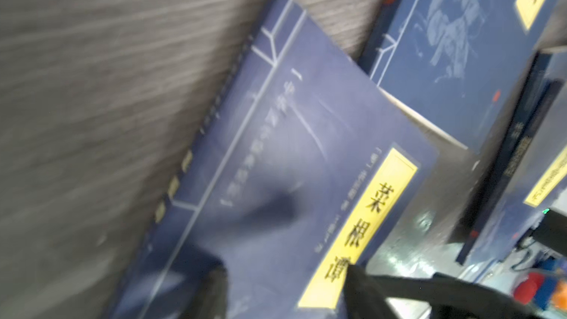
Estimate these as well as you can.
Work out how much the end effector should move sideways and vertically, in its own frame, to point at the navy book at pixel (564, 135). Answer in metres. Aligning the claw with the navy book at pixel (564, 135) in the gripper frame takes 0.289 metres to the right and 0.024 metres down.
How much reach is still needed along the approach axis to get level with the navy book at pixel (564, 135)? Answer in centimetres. The axial distance from the jaws to the navy book at pixel (564, 135) is 16.8 centimetres.
